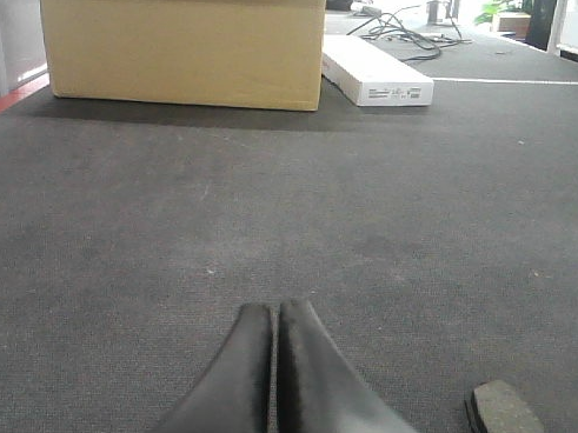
- What's the distance from my viewpoint to the point at (152, 325)?
a. 25.7cm
b. 41.1cm
- b.
- If I drew a straight line from the point at (378, 277) to the point at (208, 399), how long would it be?
a. 9.4cm
b. 19.7cm
c. 4.5cm
d. 41.4cm
- d.
- is the point at (24, 267) further away than 30cm from cam
a. Yes
b. No
- a.
- Depth check: is the point at (378, 277) in front of the point at (141, 182) from the camera's point of view?
a. No
b. Yes
- b.
- What depth would a depth sensor at the camera report for the point at (208, 399)?
a. 8.4cm
b. 4.8cm
- a.
- Of the point at (181, 47) and the point at (409, 355), which one is farther from the camera?
a. the point at (181, 47)
b. the point at (409, 355)
- a.
- what is distance between the point at (24, 267) and the point at (409, 355)
a. 31.2cm
b. 67.4cm
- a.
